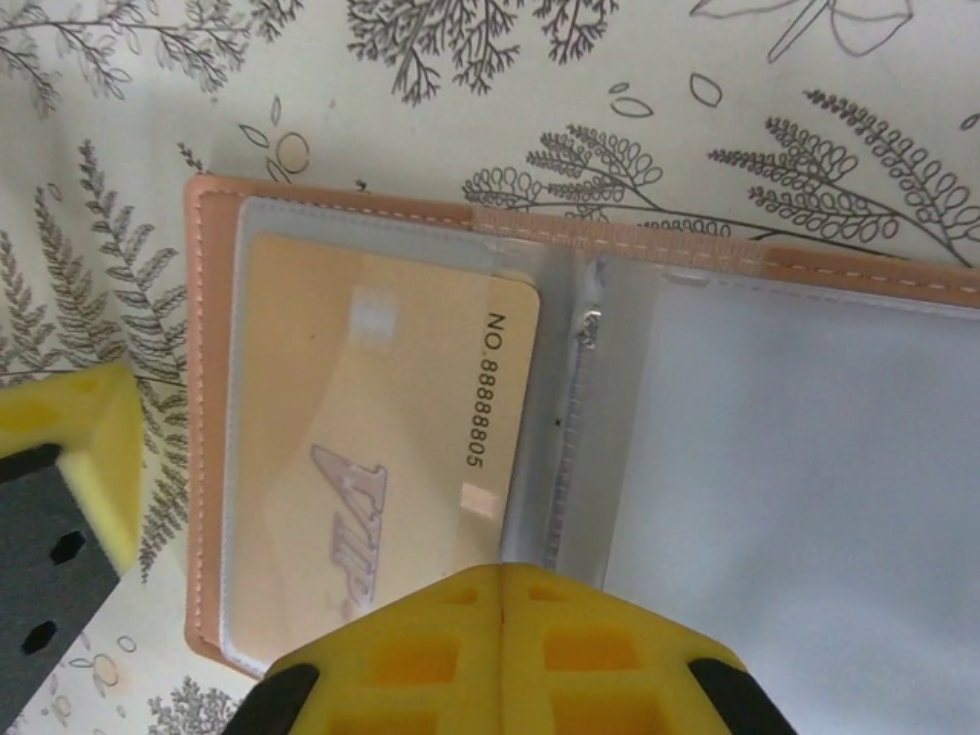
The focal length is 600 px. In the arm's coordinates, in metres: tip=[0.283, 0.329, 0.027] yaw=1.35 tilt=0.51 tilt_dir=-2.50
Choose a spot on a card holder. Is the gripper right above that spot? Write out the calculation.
Card holder: pixel (743, 458)
Where the gripper would land: (523, 568)
Error right in the image ≈ 0.034 m
Error up in the image ≈ 0.022 m
Image right, in the arm's axes = (cos(yaw), sin(yaw)) = (cos(1.35), sin(1.35)) = (0.219, 0.976)
Image up, in the arm's axes = (-sin(yaw), cos(yaw)) = (-0.976, 0.219)
Move = error right × image right + error up × image up = 0.034 × (0.219, 0.976) + 0.022 × (-0.976, 0.219) = (-0.014, 0.038) m
New position = tip + move = (0.283, 0.329) + (-0.014, 0.038) = (0.269, 0.367) m
Length of the move = √((-0.014)² + 0.038²) = 0.040 m
Lined up (within 0.02 m)? 0.040 ≥ 0.02, so no
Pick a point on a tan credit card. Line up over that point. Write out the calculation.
Tan credit card: pixel (383, 366)
Where the gripper would land: (523, 568)
Error right in the image ≈ -0.024 m
Error up in the image ≈ 0.035 m
Image right, in the arm's axes = (cos(yaw), sin(yaw)) = (cos(1.35), sin(1.35)) = (0.219, 0.976)
Image up, in the arm's axes = (-sin(yaw), cos(yaw)) = (-0.976, 0.219)
Move = error right × image right + error up × image up = -0.024 × (0.219, 0.976) + 0.035 × (-0.976, 0.219) = (-0.039, -0.016) m
New position = tip + move = (0.283, 0.329) + (-0.039, -0.016) = (0.244, 0.313) m
Length of the move = √((-0.039)² + (-0.016)²) = 0.042 m
Lined up to begin with (within 0.02 m)? 0.042 ≥ 0.02, so no
